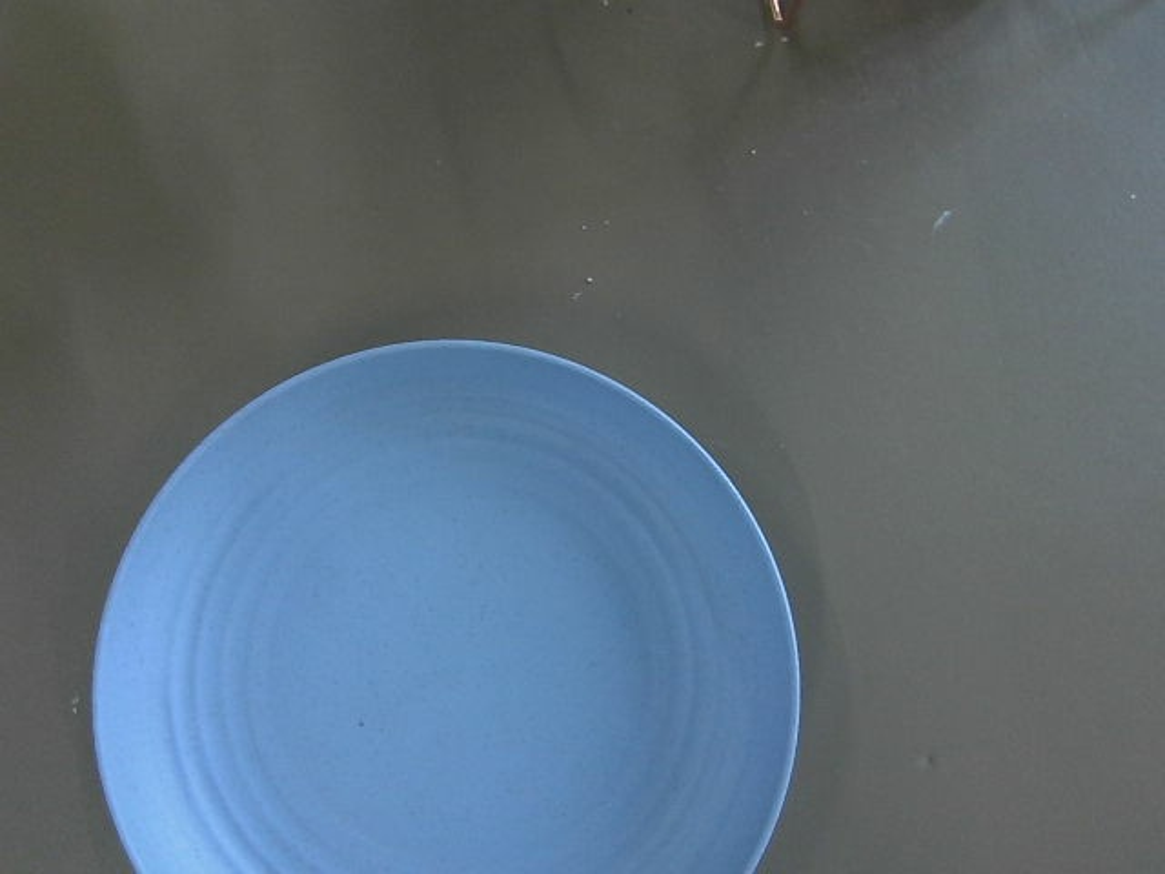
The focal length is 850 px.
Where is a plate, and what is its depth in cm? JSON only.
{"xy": [446, 614], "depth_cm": 29.9}
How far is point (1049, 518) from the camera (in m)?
0.312
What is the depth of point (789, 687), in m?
0.282
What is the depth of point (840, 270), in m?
0.313
